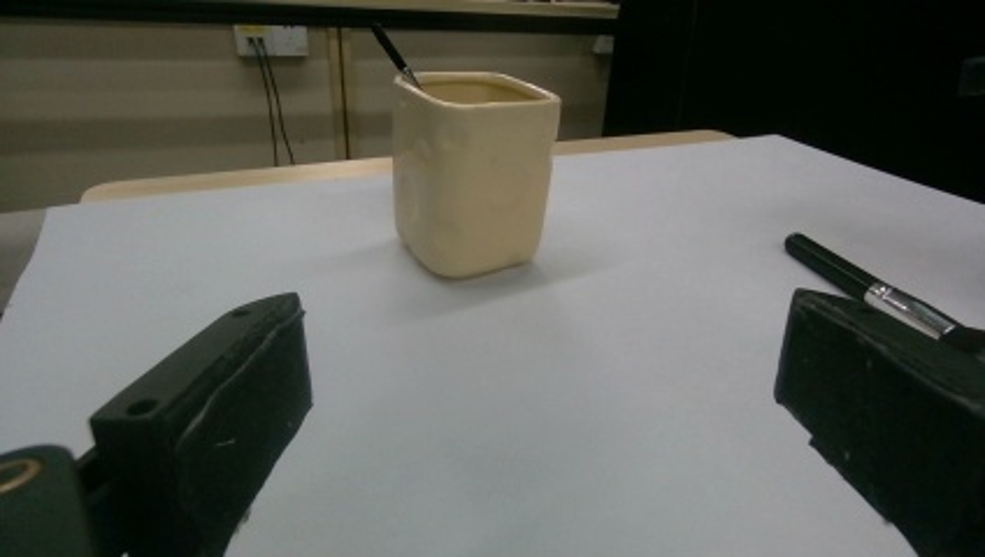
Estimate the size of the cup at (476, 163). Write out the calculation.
True span ≈ 13.4 cm
Opposite edges: (476, 73), (476, 275)
Span in pixels = 275 - 73 = 202 px
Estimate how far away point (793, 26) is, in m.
1.153
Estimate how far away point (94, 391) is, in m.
0.218
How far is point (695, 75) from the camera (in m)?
1.428
